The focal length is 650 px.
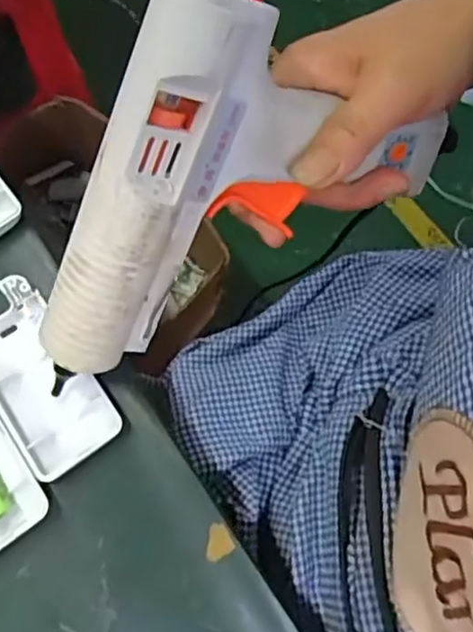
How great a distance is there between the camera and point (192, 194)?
0.883 feet

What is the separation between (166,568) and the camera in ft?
1.03

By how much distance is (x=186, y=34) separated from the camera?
219 millimetres

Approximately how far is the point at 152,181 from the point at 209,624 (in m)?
0.20

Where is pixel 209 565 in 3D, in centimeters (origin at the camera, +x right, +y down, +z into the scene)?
(-1.4, 11.0, 31.7)

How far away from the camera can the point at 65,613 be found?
0.30 m

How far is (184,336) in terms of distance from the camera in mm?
1005

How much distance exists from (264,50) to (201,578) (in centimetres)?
23.1

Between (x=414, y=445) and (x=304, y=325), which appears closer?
(x=414, y=445)

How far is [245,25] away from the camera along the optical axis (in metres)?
0.23

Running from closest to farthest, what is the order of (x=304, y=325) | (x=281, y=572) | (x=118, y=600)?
(x=118, y=600) < (x=281, y=572) < (x=304, y=325)

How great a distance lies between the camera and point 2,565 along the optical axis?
30.1 centimetres

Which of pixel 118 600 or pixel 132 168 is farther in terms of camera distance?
pixel 118 600

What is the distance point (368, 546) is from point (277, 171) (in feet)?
0.62

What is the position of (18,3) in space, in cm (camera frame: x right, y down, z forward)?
(-27.4, -39.3, 75.3)

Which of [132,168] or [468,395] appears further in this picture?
[468,395]

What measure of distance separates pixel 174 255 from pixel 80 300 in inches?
1.76

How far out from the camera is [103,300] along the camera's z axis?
27.2 cm

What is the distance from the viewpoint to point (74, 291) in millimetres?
270

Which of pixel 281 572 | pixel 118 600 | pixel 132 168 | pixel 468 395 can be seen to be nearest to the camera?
pixel 132 168

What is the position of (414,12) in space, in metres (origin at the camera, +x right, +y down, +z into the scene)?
(0.081, -0.138, 0.289)

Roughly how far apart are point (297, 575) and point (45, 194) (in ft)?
2.42

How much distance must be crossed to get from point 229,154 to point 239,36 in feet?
0.17
